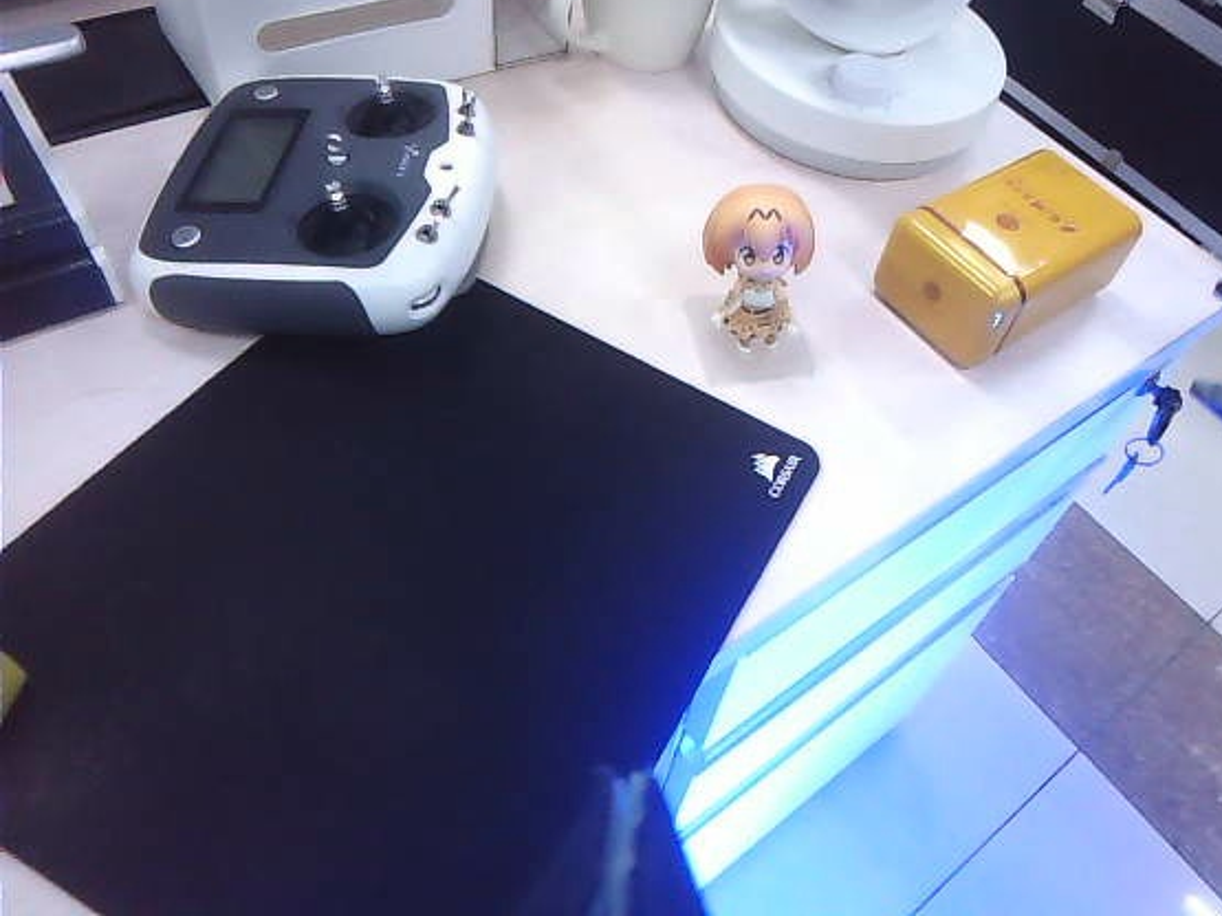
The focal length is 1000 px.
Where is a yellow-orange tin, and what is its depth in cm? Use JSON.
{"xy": [996, 256], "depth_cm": 54.0}
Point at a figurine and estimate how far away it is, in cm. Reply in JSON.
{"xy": [760, 223], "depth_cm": 47.6}
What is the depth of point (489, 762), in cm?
38.3
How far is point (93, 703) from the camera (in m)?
0.372
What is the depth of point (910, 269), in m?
0.562
